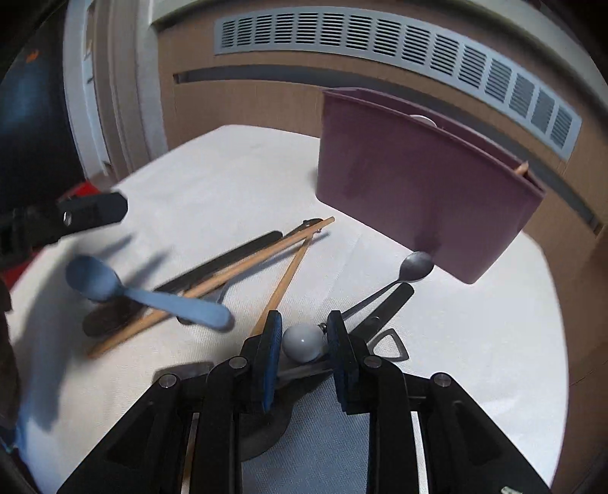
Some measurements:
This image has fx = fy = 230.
Question: What distance is there between the surface at (389, 113) and the surface at (315, 194)? I need it in millimeters. Roughly is fine.
Answer: Estimated: 116 mm.

Question: What is the Euclidean distance between the surface at (179, 305) and the surface at (179, 257)? I need it in millimeters. Roughly is fine.
Answer: Looks like 53 mm.

Question: How far back from the lens is the surface at (179, 305)? I need it in millimeters. Roughly is fine.
Answer: 125 mm, roughly.

Question: Where along the depth axis is the surface at (315, 194), counting from the camera? I need it in millimeters. Roughly is fine.
Answer: Estimated at 228 mm.

